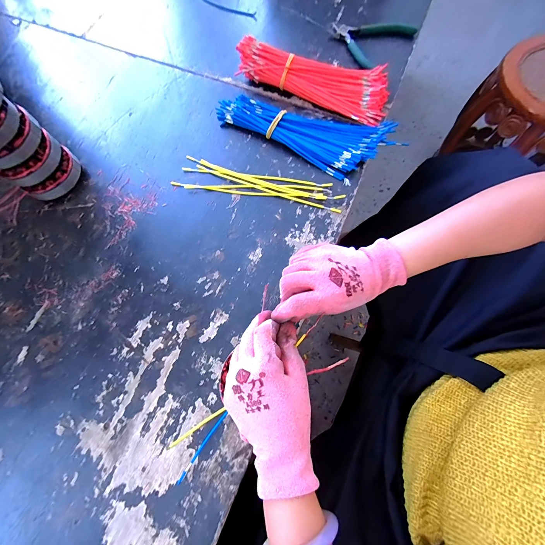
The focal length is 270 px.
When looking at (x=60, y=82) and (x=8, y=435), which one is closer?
(x=8, y=435)

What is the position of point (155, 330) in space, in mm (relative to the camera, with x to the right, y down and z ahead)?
(-151, 75, 344)

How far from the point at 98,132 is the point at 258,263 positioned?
0.36m

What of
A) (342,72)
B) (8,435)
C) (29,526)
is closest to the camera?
(29,526)

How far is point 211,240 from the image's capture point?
1.246ft

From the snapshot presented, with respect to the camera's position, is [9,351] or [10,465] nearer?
[10,465]

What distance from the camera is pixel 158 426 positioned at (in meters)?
0.31

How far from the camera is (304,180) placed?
39.8 centimetres

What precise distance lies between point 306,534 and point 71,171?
523 millimetres

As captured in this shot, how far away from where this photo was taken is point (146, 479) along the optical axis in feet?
0.96

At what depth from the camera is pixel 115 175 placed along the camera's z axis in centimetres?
42.2

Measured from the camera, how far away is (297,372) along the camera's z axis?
10.18 inches

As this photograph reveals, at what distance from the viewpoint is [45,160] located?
0.37 meters

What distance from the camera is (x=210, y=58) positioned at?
48.8 cm

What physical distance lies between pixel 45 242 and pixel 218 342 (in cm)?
30.2

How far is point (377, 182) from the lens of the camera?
1.03 m

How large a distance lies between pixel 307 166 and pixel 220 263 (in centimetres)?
20.1

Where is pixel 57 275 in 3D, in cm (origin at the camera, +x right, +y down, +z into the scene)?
(-30.2, 0.4, 37.6)

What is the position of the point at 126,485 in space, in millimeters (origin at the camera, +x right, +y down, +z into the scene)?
(-159, 233, 292)

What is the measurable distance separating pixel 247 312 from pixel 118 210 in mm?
255

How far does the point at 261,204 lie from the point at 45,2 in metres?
0.64

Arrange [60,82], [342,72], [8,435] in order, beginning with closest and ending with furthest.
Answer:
[8,435], [342,72], [60,82]

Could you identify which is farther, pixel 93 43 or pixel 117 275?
pixel 93 43
